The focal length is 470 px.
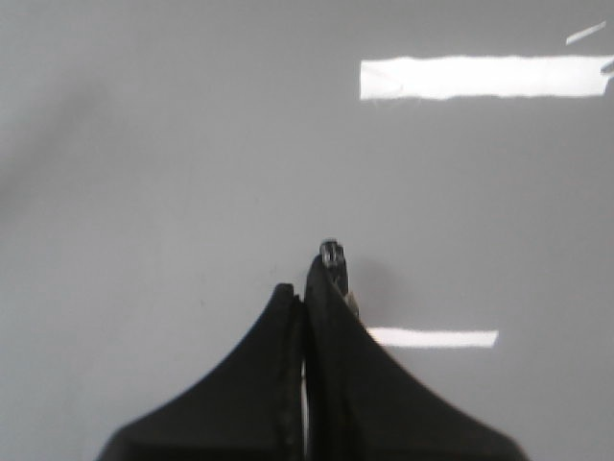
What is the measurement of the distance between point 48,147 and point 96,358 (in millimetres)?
194

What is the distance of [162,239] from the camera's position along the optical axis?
1.310ft

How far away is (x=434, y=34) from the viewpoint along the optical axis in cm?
46.1

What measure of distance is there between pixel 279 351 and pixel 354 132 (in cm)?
36.6

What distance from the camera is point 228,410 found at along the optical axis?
61 mm

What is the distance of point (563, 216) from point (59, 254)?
0.427 metres

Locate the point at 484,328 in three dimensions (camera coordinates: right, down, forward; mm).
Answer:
(140, 95, 376)

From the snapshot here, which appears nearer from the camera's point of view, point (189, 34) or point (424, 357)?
point (424, 357)

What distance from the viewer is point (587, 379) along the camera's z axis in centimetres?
36.3

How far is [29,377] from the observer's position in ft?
1.194

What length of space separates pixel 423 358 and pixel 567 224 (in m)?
0.171

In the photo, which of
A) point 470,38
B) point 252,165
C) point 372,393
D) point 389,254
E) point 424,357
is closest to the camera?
point 372,393

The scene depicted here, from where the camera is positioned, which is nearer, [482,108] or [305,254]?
[305,254]

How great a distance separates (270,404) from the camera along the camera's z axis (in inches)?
2.48

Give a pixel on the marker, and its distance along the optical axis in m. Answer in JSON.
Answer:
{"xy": [335, 257], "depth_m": 0.364}

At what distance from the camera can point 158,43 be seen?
0.459 meters

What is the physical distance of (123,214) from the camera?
15.99 inches

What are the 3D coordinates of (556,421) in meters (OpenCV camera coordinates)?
(0.186, 0.158, 0.354)
